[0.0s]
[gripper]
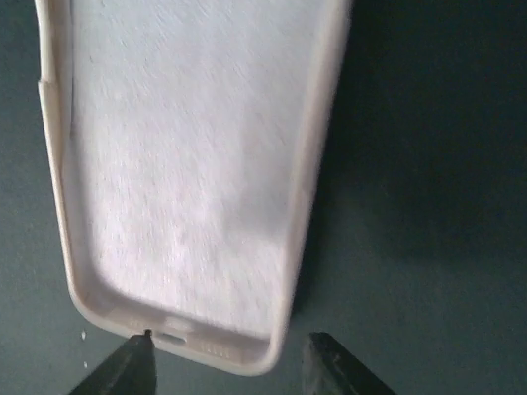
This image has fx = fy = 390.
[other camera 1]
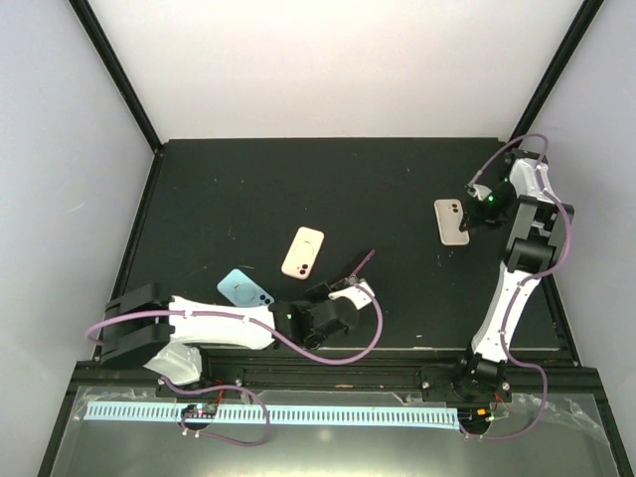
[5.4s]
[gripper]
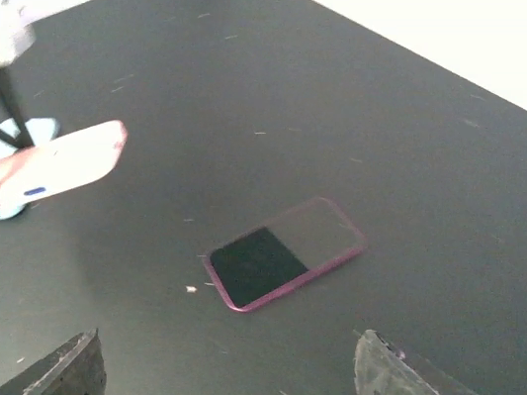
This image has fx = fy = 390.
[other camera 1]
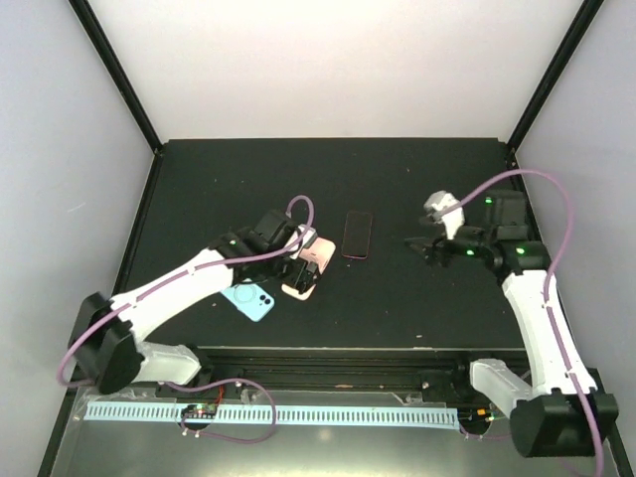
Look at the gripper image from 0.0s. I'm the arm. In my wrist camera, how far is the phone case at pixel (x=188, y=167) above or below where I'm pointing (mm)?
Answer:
up: 36
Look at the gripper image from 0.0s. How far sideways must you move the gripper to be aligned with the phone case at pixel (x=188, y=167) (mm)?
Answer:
left: 12
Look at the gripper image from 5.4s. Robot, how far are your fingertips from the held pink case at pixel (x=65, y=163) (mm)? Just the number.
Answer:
214
